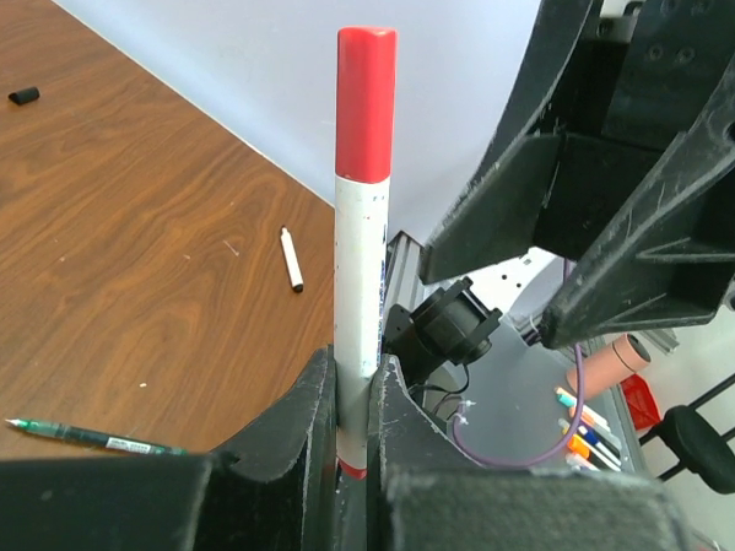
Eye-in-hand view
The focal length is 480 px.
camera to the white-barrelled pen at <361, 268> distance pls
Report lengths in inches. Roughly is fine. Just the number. 4
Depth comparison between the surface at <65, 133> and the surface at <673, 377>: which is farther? surface at <673, 377>
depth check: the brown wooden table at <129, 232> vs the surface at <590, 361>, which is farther surface at <590, 361>
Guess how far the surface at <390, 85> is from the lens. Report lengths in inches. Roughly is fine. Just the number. 4
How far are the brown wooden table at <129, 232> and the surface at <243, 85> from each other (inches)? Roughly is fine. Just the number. 15
